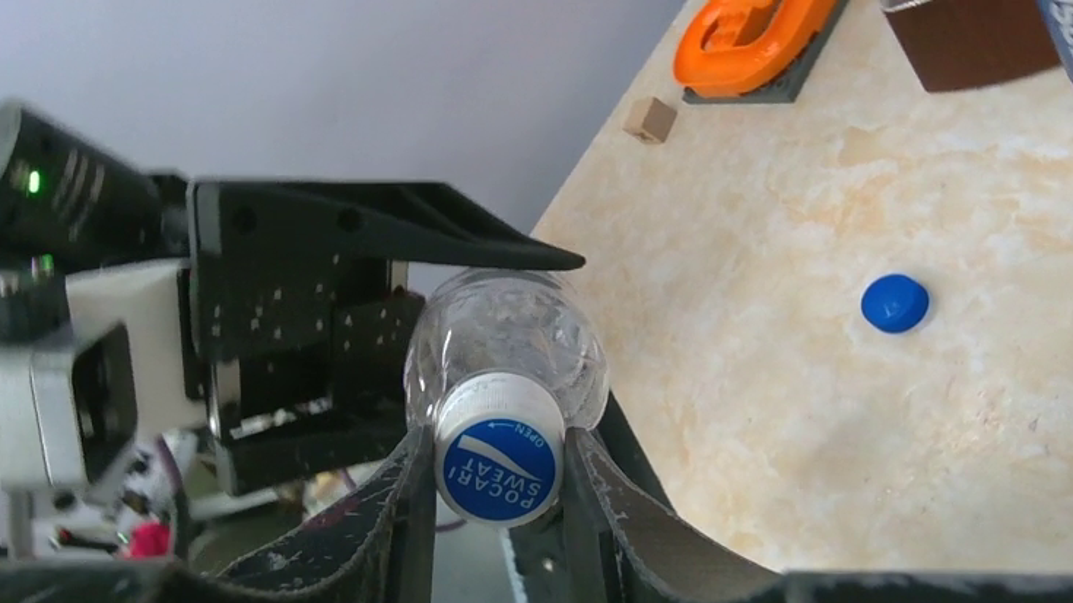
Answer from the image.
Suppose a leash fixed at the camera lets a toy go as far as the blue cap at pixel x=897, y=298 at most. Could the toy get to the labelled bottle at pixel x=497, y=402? yes
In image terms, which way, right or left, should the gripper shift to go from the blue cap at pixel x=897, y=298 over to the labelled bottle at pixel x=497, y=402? left
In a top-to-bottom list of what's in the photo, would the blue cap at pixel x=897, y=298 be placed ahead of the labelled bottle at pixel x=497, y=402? yes
